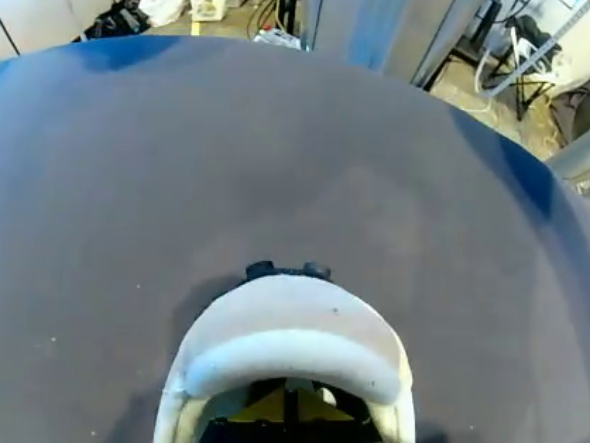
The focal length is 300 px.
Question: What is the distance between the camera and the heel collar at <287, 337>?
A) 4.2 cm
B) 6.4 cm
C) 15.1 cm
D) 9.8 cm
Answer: B)

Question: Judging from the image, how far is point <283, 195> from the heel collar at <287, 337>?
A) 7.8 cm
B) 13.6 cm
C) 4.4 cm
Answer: B)

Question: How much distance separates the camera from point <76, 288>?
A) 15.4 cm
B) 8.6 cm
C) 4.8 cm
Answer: A)

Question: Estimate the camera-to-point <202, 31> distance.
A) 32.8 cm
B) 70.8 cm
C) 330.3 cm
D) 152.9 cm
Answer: D)

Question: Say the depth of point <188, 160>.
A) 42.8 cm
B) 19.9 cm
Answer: B)

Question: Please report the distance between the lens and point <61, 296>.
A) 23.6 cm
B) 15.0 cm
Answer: B)

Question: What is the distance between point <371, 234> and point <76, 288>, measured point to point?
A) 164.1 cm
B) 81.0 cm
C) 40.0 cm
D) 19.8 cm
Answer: D)

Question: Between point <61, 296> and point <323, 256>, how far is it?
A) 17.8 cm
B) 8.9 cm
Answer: A)

